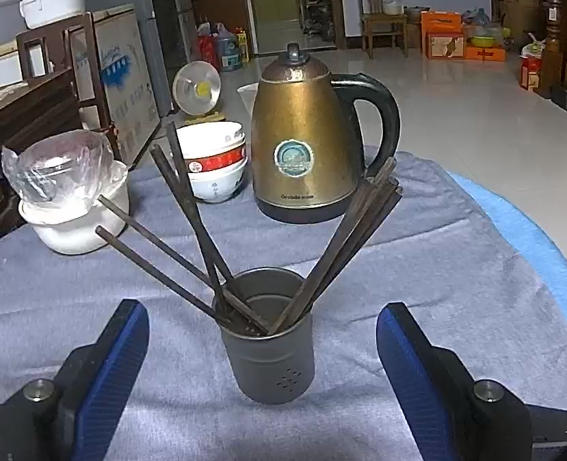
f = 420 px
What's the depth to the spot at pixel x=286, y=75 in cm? 51.5
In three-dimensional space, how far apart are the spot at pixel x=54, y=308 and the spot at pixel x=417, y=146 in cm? 202.7
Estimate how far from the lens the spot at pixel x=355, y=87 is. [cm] 52.9
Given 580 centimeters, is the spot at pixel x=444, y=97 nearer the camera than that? yep
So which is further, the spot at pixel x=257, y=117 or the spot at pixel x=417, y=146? spot at pixel x=417, y=146
